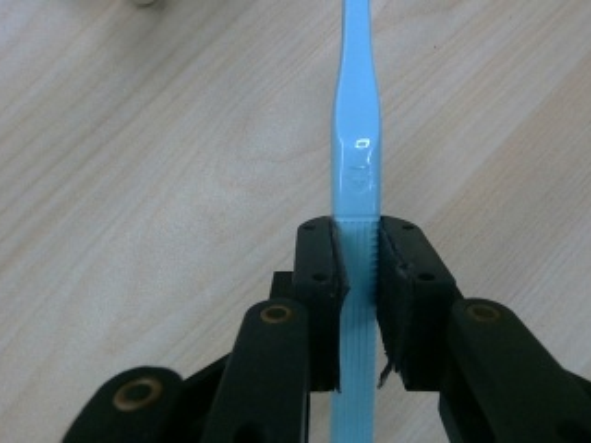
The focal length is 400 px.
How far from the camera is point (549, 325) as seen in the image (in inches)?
5.81

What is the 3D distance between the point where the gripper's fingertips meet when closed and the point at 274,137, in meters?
0.067

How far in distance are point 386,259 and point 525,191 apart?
9.8 centimetres

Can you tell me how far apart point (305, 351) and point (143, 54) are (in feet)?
0.485

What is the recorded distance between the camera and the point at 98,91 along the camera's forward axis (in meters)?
0.163

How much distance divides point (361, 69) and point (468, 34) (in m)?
0.099

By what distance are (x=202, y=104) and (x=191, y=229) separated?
0.163ft

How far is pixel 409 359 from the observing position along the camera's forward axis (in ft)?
0.248

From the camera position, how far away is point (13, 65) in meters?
0.166

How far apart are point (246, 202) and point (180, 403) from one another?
4.08 inches

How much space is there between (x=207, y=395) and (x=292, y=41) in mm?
140

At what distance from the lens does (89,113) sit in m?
0.163

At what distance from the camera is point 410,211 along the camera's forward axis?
0.154 m

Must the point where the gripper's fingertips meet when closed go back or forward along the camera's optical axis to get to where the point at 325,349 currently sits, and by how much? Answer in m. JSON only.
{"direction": "back", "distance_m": 0.036}

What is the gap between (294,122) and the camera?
0.521 ft

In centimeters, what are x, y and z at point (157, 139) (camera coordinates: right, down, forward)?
(-5.3, -3.2, 16.0)

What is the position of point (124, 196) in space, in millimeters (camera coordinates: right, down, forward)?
(-65, -10, 159)

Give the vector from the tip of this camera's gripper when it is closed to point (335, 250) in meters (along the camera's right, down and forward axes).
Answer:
(-0.009, -0.001, -0.023)

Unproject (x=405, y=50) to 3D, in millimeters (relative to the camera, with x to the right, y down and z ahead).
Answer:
(45, -69, 160)

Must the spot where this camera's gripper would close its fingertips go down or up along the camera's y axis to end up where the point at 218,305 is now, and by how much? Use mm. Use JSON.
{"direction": "down", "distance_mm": 24}

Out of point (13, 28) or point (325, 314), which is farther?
point (13, 28)

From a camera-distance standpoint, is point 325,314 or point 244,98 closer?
point 325,314

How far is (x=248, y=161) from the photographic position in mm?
158

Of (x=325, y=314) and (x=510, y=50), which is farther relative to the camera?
(x=510, y=50)

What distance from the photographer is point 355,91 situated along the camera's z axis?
0.090 m
